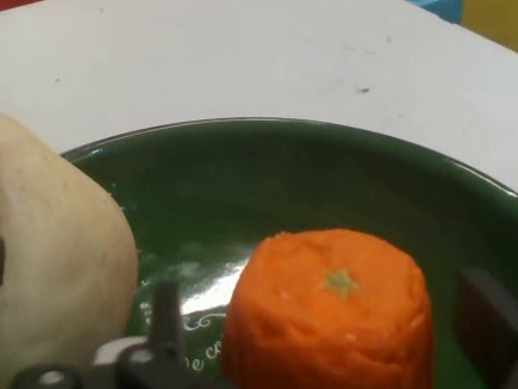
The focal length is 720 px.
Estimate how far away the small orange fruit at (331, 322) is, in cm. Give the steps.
True size ≈ 5.3 cm
Opposite edges: (224, 331), (431, 315)
Apparent size = sqrt((431 - 224)^2 + (331 - 315)^2) = 208 px
Depth = focal length * true size / apparent size = 720 * 5.3 / 208 = 18.3 cm
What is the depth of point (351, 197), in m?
0.271
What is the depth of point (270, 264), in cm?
19.1
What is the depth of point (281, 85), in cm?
38.0
